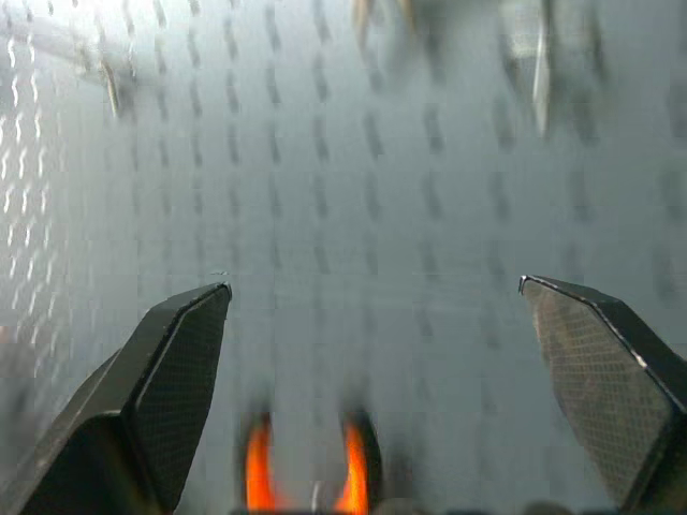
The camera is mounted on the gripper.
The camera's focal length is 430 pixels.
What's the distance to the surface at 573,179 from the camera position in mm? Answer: The surface at 573,179 sits about 138 millimeters away.
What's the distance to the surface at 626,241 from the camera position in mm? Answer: The surface at 626,241 sits about 135 millimeters away.
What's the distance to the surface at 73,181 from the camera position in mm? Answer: The surface at 73,181 sits about 256 millimeters away.
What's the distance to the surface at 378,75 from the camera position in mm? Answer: The surface at 378,75 sits about 165 millimeters away.
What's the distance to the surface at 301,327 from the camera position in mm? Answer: The surface at 301,327 sits about 189 millimeters away.
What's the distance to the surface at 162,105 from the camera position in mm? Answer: The surface at 162,105 sits about 216 millimeters away.
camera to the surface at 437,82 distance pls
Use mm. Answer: Depth: 155 millimeters.
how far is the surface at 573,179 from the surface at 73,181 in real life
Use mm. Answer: My estimate is 268 millimeters.
